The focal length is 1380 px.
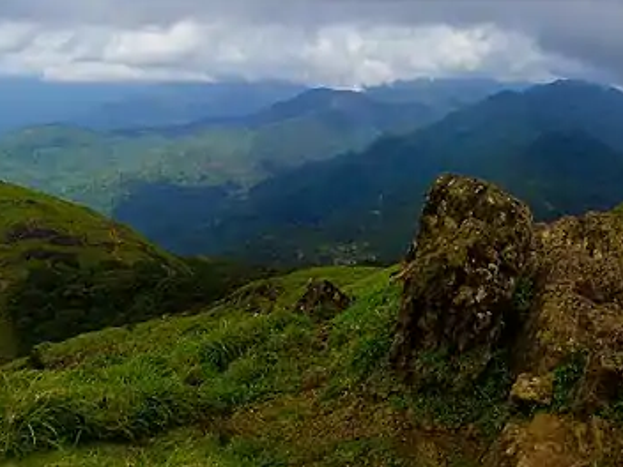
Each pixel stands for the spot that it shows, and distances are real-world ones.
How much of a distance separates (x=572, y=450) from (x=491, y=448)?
4.49 feet

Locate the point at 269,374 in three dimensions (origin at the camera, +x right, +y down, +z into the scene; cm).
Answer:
(-57, 233, 2379)

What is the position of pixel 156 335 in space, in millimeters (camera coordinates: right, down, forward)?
(-4153, 2977, 42928)

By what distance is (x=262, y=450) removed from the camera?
60.8 ft

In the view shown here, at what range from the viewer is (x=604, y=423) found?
616 inches

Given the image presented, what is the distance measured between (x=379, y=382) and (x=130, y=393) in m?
3.43

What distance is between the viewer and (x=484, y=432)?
682 inches

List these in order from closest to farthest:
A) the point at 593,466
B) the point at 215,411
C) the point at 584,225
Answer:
the point at 593,466 → the point at 215,411 → the point at 584,225

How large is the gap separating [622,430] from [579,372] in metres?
1.79

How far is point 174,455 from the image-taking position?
1842cm

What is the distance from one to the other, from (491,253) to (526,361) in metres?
4.43

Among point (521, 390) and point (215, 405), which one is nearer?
point (521, 390)

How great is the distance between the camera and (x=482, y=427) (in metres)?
17.5

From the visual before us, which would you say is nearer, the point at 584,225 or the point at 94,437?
the point at 94,437

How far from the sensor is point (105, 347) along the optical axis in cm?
4192

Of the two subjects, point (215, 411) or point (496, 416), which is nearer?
point (496, 416)

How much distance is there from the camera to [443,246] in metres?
24.6

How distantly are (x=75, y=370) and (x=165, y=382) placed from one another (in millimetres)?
5886

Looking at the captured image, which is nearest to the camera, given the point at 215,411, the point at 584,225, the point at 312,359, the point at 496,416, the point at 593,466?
the point at 593,466

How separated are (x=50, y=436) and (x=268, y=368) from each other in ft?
18.8

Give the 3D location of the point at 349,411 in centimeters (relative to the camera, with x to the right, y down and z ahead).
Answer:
(58, 248, 1981)

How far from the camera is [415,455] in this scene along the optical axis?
56.4ft

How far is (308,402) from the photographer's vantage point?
20.8 metres
